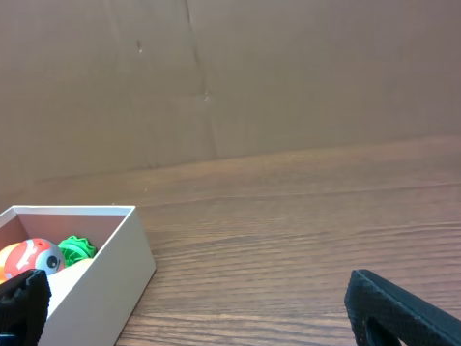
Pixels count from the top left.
gap between jaw tips and the container at (119,271), in cm? No need to be exact. Tell me briefly.
The distance from the fingertips to the container at (119,271) is 23 centimetres.
